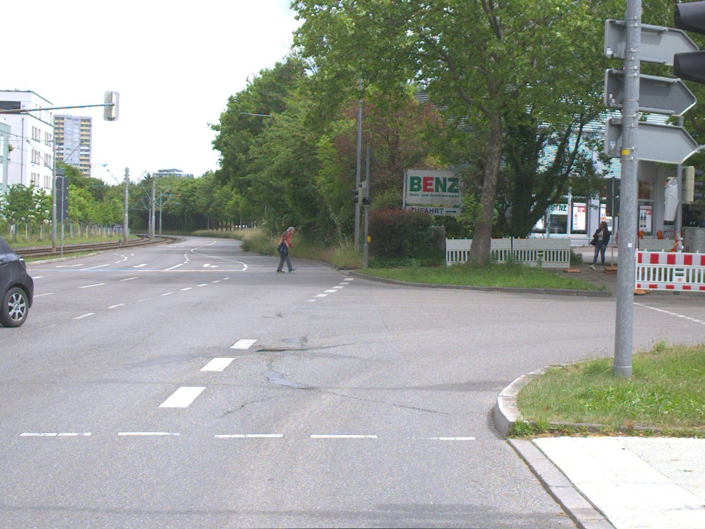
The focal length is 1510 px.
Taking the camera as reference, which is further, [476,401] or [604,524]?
[476,401]

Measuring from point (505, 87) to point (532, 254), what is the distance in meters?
5.60

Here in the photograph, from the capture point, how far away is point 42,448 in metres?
10.5

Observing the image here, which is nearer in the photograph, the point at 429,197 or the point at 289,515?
the point at 289,515

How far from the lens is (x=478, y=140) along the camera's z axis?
50493 millimetres

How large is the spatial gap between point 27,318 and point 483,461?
1345cm

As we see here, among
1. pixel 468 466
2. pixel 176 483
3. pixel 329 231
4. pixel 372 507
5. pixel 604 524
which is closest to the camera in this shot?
pixel 604 524

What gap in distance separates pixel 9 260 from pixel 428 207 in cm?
3432

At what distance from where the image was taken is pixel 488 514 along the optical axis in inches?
329

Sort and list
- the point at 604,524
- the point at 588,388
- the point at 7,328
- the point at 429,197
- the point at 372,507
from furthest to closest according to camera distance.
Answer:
1. the point at 429,197
2. the point at 7,328
3. the point at 588,388
4. the point at 372,507
5. the point at 604,524

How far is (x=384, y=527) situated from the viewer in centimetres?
792

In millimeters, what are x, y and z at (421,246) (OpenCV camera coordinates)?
(2473, -643, 53757)

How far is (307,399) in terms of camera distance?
1354 cm

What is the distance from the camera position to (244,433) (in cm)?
1146

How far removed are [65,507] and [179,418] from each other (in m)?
3.81

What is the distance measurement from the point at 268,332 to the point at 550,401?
403 inches

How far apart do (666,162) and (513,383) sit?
266 centimetres

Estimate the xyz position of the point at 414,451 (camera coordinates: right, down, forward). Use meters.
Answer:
(0.44, 1.31, 10.66)

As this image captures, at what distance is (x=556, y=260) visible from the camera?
4852 cm

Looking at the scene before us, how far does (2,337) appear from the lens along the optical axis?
20.6 meters

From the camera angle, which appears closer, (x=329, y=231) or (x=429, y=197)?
(x=429, y=197)

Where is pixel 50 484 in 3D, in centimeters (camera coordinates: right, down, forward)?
(-183, 132, 914)

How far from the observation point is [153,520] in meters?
8.08
